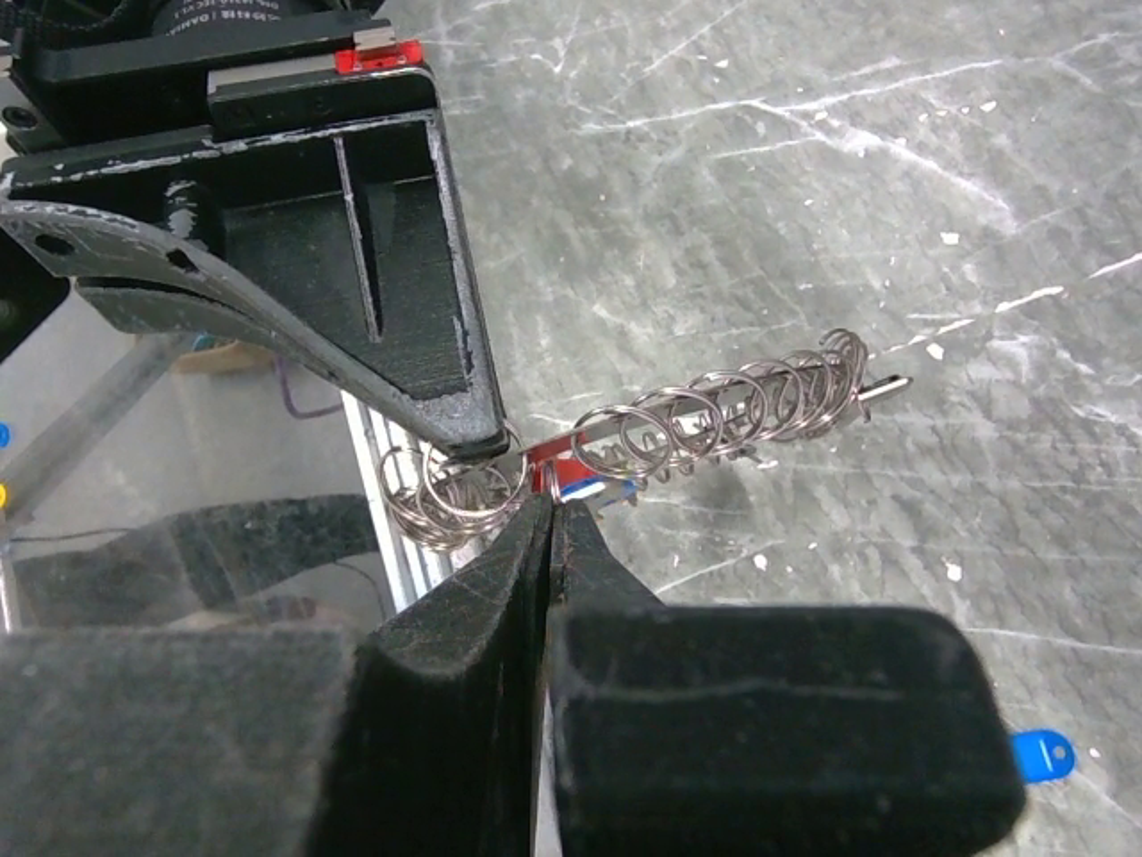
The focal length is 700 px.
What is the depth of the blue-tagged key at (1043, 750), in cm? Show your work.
Actual size: about 2.2 cm
Opposite edges: (1040, 731), (1048, 780)
Size in pixels = sqrt((1048 - 1040)^2 + (780 - 731)^2) = 50 px
Distance from the camera = focal length * actual size / size in pixels = 700 * 2.2 / 50 = 30.8 cm
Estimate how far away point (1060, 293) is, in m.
0.34
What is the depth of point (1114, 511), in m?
0.33
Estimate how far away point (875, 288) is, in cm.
37.1
